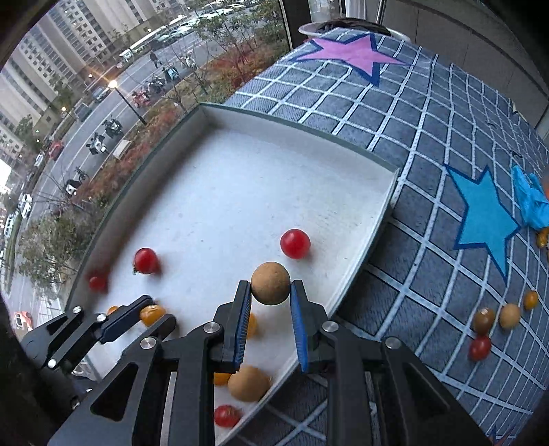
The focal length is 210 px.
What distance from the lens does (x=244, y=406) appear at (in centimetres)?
11.6

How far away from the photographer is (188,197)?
18.7cm

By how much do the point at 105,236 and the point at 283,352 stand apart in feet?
0.654

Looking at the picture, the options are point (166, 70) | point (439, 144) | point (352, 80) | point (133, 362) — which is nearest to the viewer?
point (133, 362)

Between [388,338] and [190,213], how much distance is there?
174mm

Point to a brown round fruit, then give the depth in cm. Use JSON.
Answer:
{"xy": [270, 283], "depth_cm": 11.3}

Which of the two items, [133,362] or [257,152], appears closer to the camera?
[133,362]

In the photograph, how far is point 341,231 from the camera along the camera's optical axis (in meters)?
0.150

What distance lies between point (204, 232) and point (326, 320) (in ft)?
0.403

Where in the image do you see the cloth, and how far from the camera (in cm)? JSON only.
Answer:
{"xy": [429, 137], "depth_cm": 16.2}

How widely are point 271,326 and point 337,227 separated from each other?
0.281 ft

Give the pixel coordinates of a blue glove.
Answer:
(532, 202)

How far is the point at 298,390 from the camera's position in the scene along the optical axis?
0.390 feet

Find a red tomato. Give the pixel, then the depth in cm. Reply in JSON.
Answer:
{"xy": [295, 244], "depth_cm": 13.7}

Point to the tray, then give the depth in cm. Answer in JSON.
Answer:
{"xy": [377, 218], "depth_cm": 11.7}

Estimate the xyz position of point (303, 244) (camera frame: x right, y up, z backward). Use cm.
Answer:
(2.2, -0.7, -13.8)

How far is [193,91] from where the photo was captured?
1.858 meters

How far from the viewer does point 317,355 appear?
6.8 cm

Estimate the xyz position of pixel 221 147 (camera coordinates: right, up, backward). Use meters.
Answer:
(-0.049, 0.089, -0.202)

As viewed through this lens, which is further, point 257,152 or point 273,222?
point 257,152

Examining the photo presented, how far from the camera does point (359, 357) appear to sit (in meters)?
0.058

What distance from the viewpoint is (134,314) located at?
0.439ft
